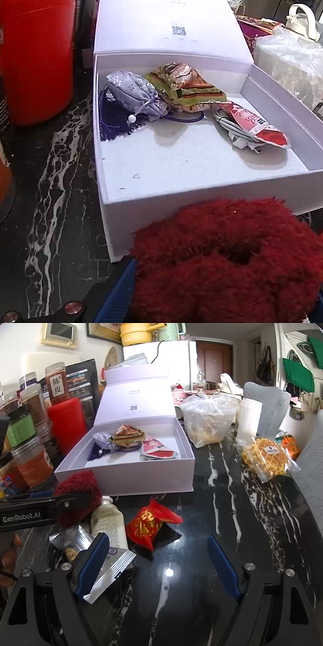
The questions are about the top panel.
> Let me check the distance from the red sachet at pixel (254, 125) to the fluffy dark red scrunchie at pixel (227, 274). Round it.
19 centimetres or so.
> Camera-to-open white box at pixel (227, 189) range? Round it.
It's roughly 13 centimetres from the lens.
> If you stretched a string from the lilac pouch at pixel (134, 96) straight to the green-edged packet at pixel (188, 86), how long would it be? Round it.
I'd say 6 centimetres.
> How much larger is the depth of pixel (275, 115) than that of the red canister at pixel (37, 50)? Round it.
About 9 centimetres.
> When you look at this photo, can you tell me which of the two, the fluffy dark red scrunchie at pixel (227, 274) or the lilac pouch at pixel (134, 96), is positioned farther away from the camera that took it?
The lilac pouch, by depth.
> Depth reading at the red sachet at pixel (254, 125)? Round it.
That's 24 centimetres.
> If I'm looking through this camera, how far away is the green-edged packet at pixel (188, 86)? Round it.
The depth is 24 centimetres.
